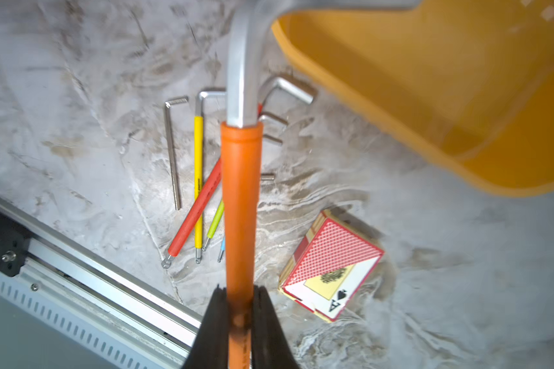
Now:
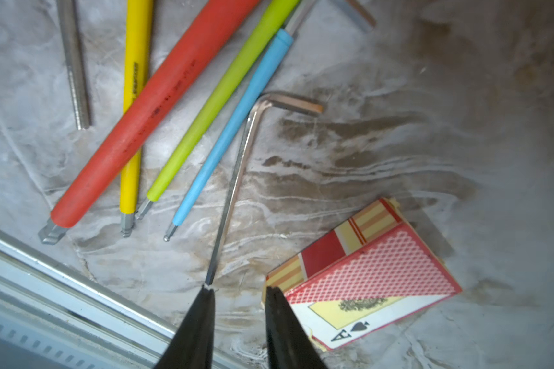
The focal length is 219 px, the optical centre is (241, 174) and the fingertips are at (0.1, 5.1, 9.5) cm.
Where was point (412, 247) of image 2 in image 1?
[339, 230]
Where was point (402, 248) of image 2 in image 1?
[334, 232]
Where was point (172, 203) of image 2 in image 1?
[219, 239]
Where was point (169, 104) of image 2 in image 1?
[212, 190]
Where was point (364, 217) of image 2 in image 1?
[315, 222]
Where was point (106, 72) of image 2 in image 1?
[186, 184]
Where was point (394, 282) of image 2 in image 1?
[343, 255]
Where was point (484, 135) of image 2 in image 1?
[353, 168]
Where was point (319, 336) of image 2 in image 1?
[320, 309]
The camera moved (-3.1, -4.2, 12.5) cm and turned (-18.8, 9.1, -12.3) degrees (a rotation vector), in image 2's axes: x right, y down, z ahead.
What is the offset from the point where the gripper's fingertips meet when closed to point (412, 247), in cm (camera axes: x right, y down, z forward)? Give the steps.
In image 1: (339, 230)
Lens distortion: small
Corrected for the turn = (339, 230) rotated by (18.8, -9.1, 12.3) degrees = (291, 171)
Parallax in x = 291 - 412 = -121 px
Pixels from centre = 291 - 241 = 50 px
Depth = (focal length × move right - pixels from centre × move ahead) / parallax = (219 × (-3.1) - 50 × 12.5) / (-121) = (-678.9 - 625) / (-121) = -1303.9 / (-121) = 10.8 cm
Right of the camera ≈ 8.5 cm
Down from the camera ≈ 3.4 cm
Offset = (right, down, depth) - fingertips = (8.5, 3.4, 10.8) - (0.1, 5.1, 9.5) = (8.4, -1.7, 1.3) cm
Is that point where the fingertips would close? no
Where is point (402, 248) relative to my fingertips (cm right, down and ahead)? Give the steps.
In image 1: (334, 232)
Lens distortion: small
Corrected for the turn = (334, 232) rotated by (18.8, -9.1, 12.3) degrees = (287, 171)
Parallax in x = 287 - 402 = -115 px
Pixels from centre = 287 - 241 = 46 px
Depth = (focal length × move right - pixels from centre × move ahead) / parallax = (219 × (-3.1) - 46 × 12.5) / (-115) = (-678.9 - 575) / (-115) = -1253.9 / (-115) = 10.9 cm
Right of the camera ≈ 8.1 cm
Down from the camera ≈ 3.5 cm
Offset = (right, down, depth) - fingertips = (8.1, 3.5, 10.9) - (0.1, 5.1, 9.5) = (8.0, -1.6, 1.4) cm
Is that point where the fingertips would close? no
